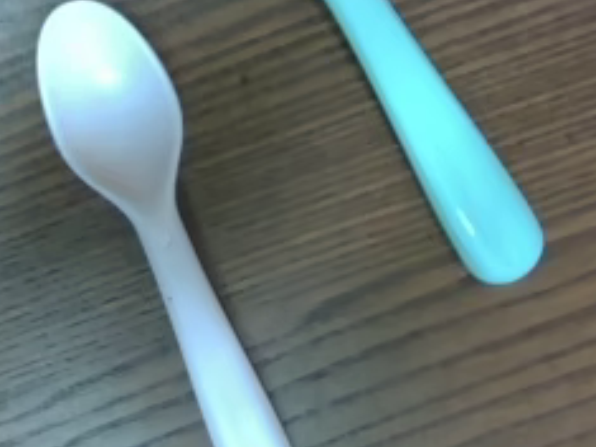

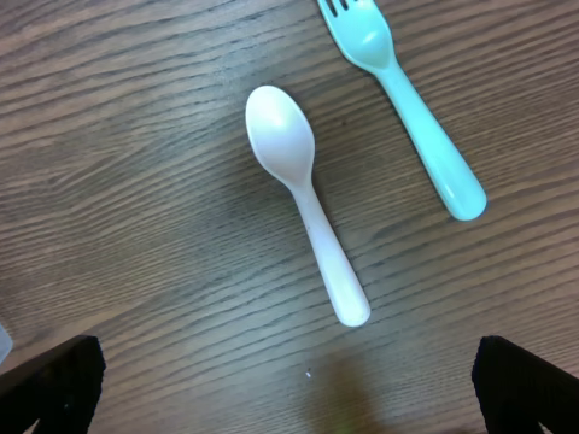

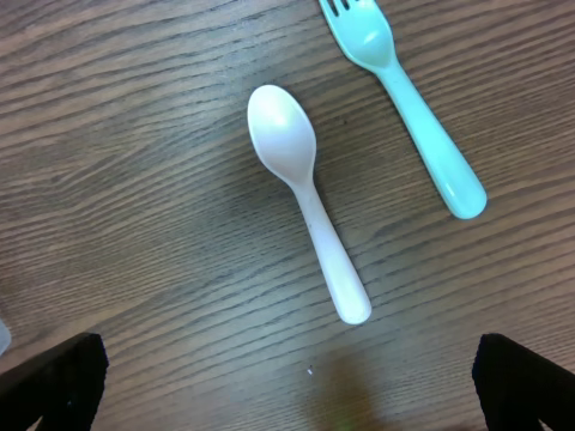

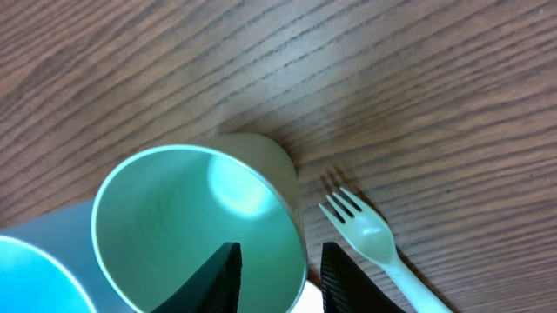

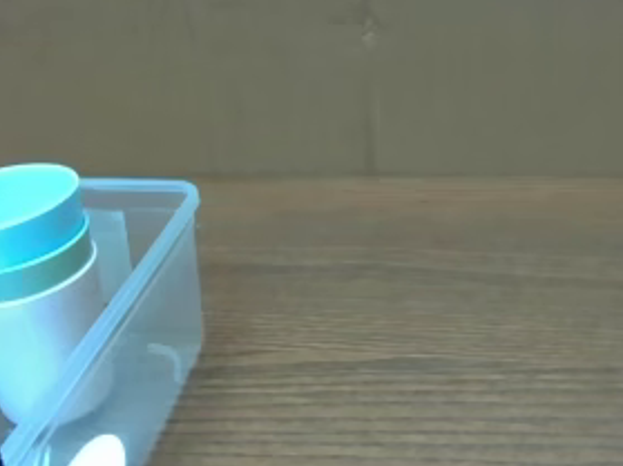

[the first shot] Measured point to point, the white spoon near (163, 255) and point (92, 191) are 26 millimetres apart.
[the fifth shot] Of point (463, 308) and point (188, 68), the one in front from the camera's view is point (463, 308).
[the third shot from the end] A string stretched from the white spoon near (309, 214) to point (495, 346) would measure 147 millimetres.
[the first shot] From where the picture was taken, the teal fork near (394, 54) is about 218 millimetres away.
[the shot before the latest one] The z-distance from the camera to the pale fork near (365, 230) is 165 millimetres.
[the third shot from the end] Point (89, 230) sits 233 millimetres from the camera.
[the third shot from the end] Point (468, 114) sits 216 millimetres from the camera.
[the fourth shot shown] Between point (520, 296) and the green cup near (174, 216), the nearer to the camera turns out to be the green cup near (174, 216).
